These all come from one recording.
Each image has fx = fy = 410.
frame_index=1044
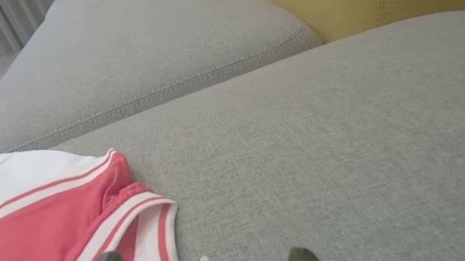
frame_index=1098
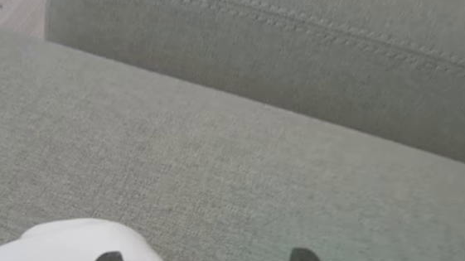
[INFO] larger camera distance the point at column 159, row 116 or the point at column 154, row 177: The point at column 159, row 116
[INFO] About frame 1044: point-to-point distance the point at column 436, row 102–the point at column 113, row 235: 19 cm
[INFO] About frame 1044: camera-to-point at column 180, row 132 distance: 30 cm
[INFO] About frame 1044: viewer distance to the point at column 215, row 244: 18 cm
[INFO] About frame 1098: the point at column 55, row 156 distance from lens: 15 cm
